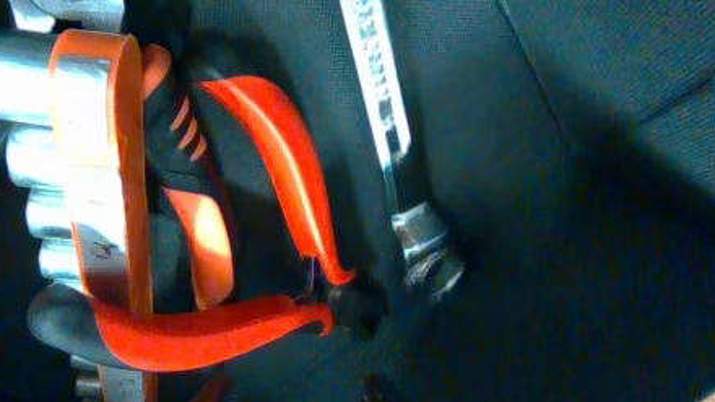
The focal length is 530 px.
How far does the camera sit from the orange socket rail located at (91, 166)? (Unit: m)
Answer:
0.091 metres
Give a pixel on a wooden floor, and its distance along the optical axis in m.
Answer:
no wooden floor in this image
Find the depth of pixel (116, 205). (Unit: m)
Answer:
0.096 metres
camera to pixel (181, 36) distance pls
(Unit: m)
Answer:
0.118 metres
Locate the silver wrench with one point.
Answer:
(382, 101)
